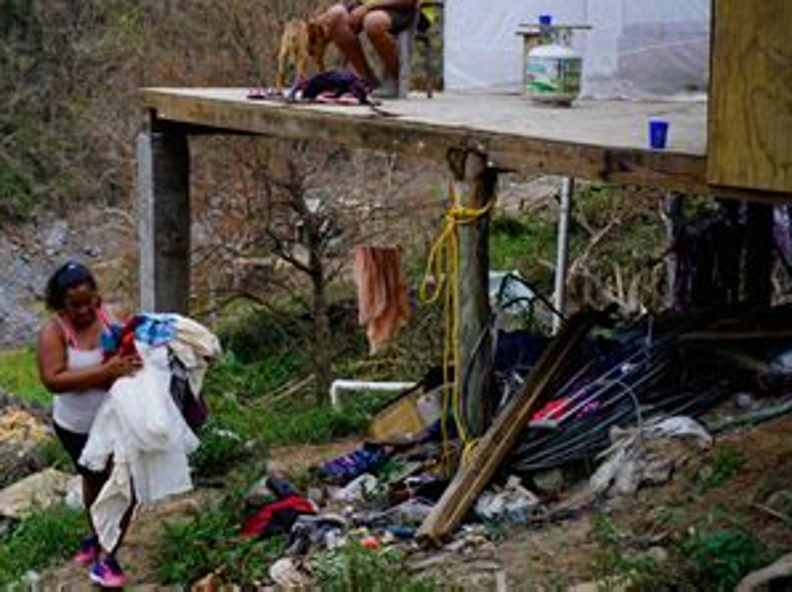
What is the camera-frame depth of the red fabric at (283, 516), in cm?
596.9
